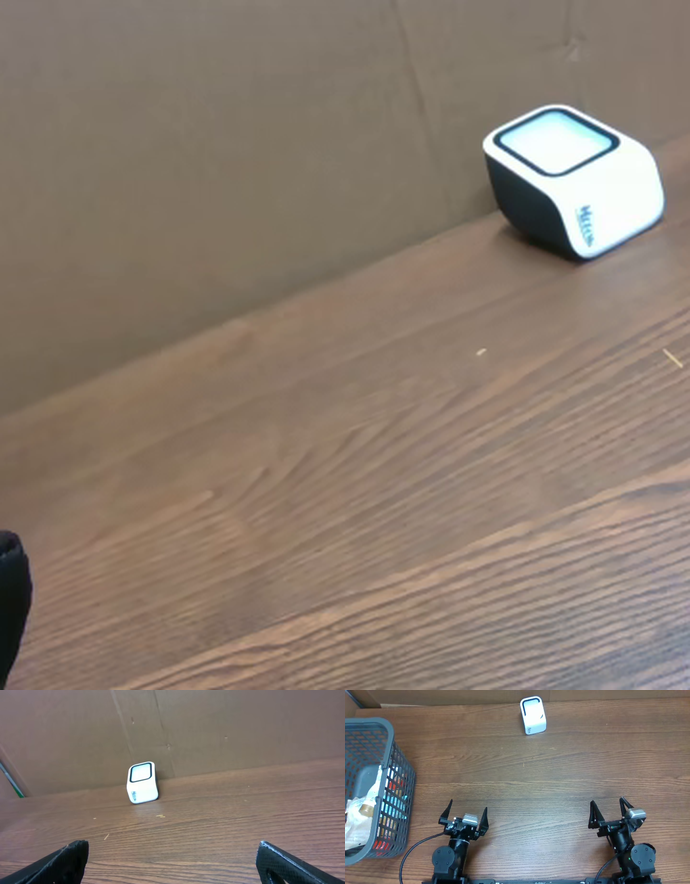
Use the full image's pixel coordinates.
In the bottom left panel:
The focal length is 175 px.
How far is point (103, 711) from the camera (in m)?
0.61
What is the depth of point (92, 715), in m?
0.62
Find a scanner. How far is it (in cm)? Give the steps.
Location: (143, 783)
Opposite edges: (126, 785), (156, 780)
Apparent size = √((156 - 126)² + (785 - 780)²) = 30 px
Real size ≈ 9.3 cm
Depth = focal length × real size / apparent size = 175 × 9.3 / 30 = 54.3 cm
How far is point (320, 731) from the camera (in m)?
0.50
